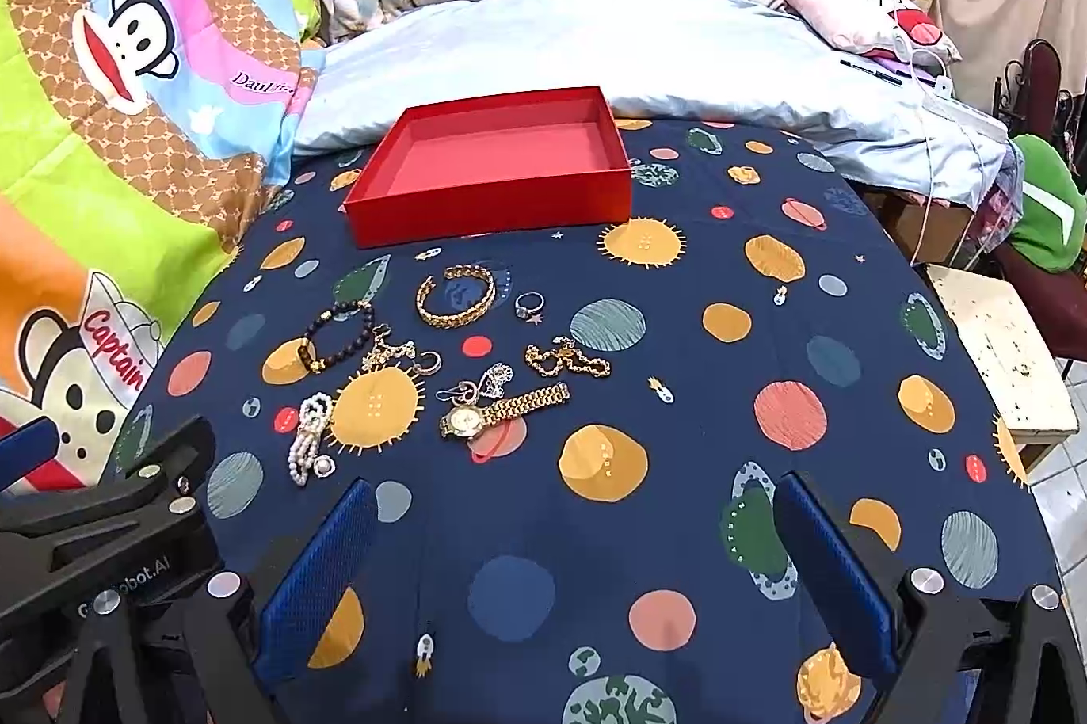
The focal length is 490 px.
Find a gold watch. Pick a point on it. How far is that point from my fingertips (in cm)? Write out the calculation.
Where the fingertips would meet: pixel (580, 478), depth ~ 12.9 cm
Gold watch: pixel (465, 420), depth ~ 27.3 cm
Forward = object depth - fingertip depth = 27.3 - 12.9 = 14.4 cm
Right of the fingertips ~ -6.4 cm
Down from the fingertips ~ 0.7 cm
Distance = sqrt(forward**2 + right**2 + down**2) = sqrt(14.4**2 + (-6.4)**2 + 0.7**2) = 15.8 cm
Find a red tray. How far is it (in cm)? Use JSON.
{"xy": [540, 159], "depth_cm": 49.8}
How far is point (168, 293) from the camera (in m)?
0.348
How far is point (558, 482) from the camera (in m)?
0.251
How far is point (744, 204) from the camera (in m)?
0.428
